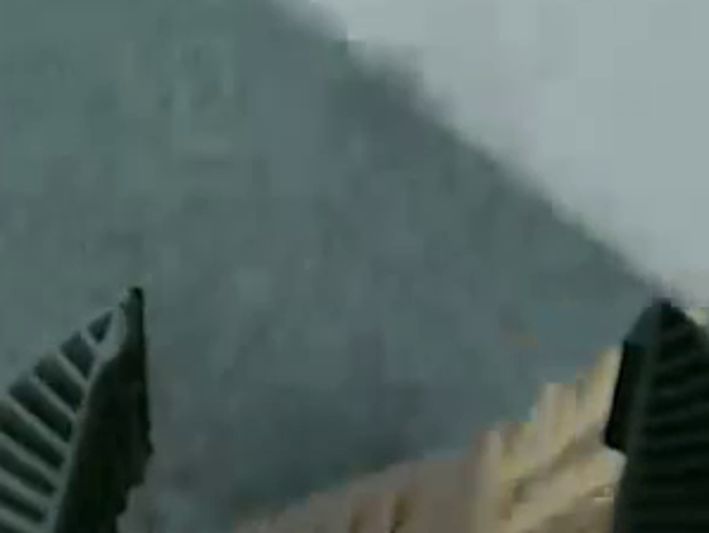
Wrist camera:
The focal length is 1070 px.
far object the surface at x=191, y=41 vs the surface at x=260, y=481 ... The surface at x=191, y=41.
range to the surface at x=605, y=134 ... 0.452m.
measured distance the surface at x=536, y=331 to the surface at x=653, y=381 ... 0.399m.
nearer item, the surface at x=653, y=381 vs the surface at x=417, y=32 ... The surface at x=653, y=381.
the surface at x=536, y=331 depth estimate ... 0.510m.
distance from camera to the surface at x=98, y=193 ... 0.405m.
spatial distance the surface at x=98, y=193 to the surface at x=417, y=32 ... 0.149m.
